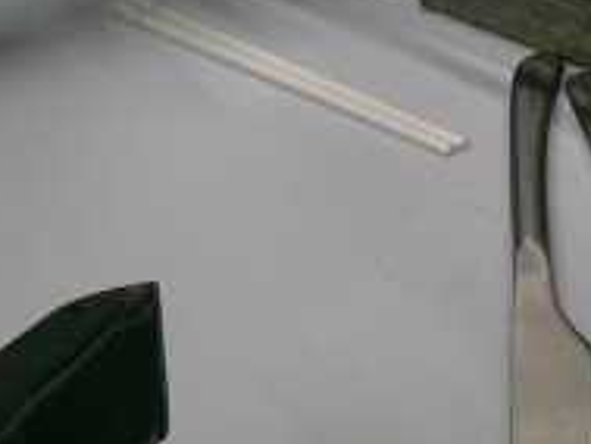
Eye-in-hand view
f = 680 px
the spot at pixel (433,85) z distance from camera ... 26.9 centimeters.
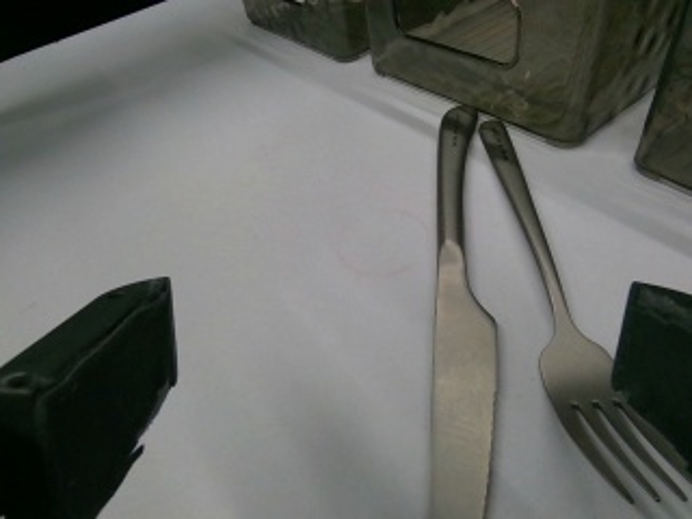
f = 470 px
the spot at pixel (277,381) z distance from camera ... 16.4 centimeters.
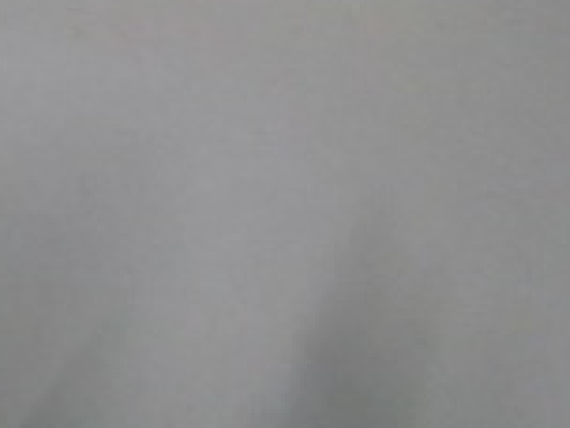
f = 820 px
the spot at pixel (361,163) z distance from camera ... 18.5 centimeters.
